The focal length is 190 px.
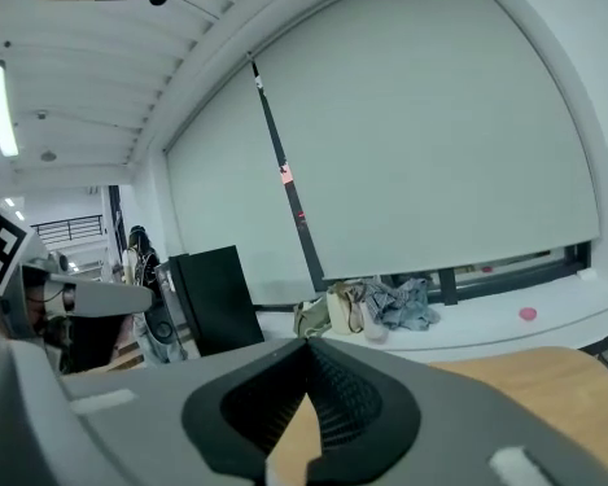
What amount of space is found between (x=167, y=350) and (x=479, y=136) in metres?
2.939

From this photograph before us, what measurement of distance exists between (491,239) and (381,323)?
68.2 cm

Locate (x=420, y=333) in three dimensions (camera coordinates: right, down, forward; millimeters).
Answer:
(555, 436, 802)

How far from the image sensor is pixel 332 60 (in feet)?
3.054

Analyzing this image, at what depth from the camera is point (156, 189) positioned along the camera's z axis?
2029mm

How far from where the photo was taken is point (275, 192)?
1.342 meters

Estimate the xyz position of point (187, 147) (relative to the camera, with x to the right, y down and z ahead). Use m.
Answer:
(-1.284, -1.048, 1.845)

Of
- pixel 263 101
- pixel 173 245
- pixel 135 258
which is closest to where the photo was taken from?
pixel 263 101

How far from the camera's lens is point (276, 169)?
1299 millimetres

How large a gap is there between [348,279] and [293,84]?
1350mm

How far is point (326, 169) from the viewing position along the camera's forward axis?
3.746ft

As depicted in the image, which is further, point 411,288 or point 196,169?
point 196,169

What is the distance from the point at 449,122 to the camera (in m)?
0.713

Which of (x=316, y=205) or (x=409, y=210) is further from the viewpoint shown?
(x=316, y=205)

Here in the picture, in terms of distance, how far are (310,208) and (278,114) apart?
2.316 ft

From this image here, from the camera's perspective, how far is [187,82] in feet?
4.317

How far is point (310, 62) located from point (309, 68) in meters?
0.039

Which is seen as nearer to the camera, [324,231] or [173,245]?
[324,231]

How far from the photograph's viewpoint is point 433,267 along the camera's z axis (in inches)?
35.98

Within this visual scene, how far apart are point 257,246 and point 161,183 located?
67.12 inches

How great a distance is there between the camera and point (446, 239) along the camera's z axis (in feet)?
2.783

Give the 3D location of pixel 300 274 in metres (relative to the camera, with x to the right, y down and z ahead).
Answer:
(-0.028, 0.220, 1.367)

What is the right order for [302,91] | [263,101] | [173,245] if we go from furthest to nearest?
[173,245]
[263,101]
[302,91]
